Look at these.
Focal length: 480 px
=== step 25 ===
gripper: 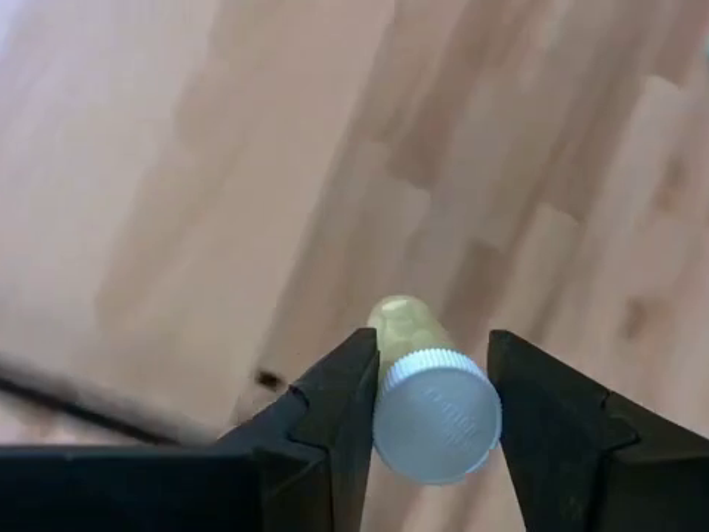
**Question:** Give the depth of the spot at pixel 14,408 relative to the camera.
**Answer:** 36.1 cm.

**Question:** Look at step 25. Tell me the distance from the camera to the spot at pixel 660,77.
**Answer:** 38.5 cm.

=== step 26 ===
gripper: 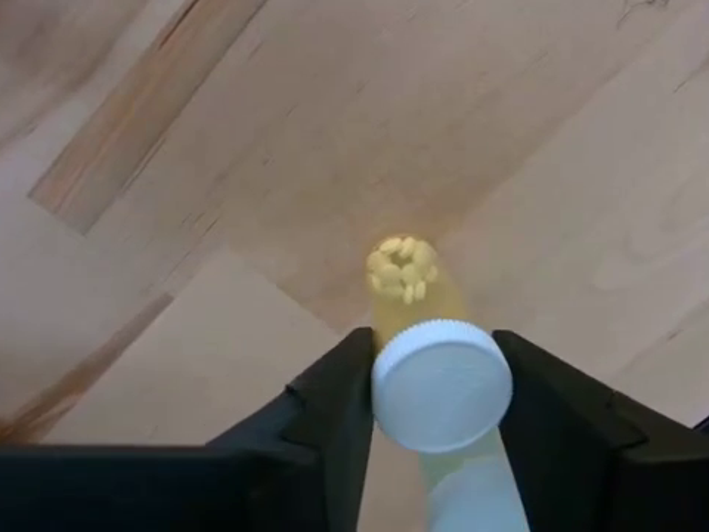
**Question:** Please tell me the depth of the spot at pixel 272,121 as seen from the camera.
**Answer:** 13.3 cm.

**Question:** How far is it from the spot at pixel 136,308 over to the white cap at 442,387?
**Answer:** 10.8 cm.

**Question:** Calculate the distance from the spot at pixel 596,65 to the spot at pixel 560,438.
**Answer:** 11.1 cm.

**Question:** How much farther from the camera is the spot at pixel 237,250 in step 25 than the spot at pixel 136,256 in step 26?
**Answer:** 8.2 cm.

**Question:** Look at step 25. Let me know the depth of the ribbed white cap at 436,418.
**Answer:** 8.8 cm.

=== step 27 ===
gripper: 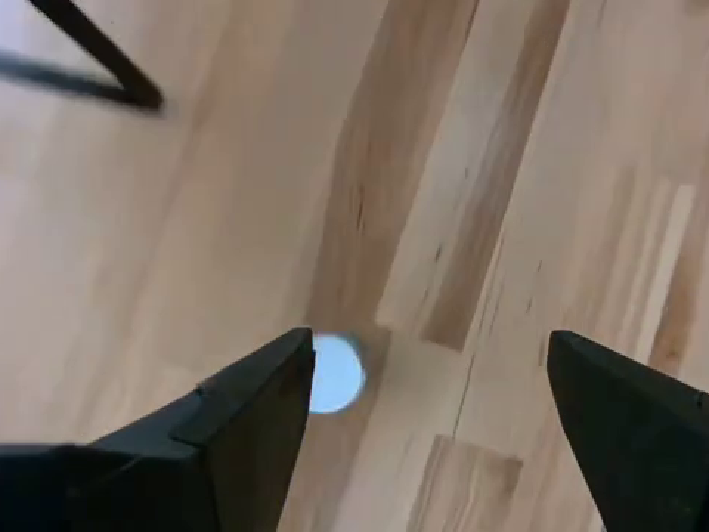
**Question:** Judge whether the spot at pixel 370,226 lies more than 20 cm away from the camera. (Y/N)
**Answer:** Y.

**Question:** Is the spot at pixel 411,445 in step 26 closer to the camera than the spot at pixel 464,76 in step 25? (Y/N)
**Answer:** Y.

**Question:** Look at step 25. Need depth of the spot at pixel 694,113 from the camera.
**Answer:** 38.2 cm.

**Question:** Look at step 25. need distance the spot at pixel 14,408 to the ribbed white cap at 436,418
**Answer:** 38.3 cm.

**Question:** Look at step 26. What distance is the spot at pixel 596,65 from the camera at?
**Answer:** 13.1 cm.

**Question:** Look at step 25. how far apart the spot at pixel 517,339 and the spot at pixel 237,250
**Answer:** 16.0 cm.

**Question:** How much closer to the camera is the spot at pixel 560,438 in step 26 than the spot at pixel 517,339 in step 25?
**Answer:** 2.8 cm.

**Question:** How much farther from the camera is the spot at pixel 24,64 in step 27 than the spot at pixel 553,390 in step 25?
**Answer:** 17.9 cm.

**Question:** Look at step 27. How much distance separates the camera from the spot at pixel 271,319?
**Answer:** 23.6 cm.

